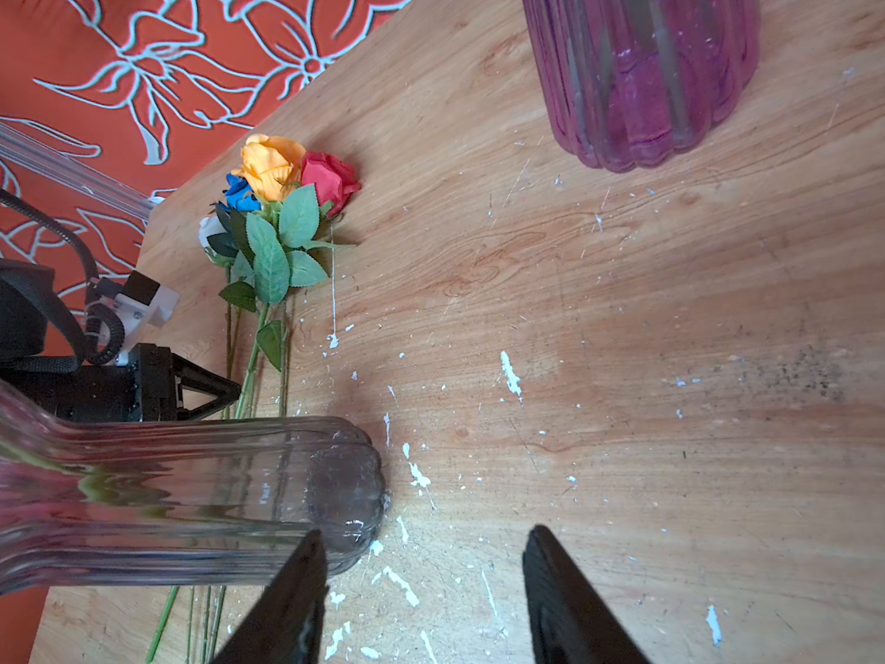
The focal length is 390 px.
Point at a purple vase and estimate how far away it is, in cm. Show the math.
Location: (646, 51)
Opposite edges: (540, 77), (750, 77)
Span in pixels = 750 - 540 = 210 px
Real span: about 10.2 cm
Depth = focal length * real span / span in pixels = 390 * 10.2 / 210 = 18.9 cm
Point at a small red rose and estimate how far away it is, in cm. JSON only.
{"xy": [326, 170], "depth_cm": 36.0}
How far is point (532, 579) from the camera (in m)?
0.09
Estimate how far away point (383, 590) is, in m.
0.26
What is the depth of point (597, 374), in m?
0.22
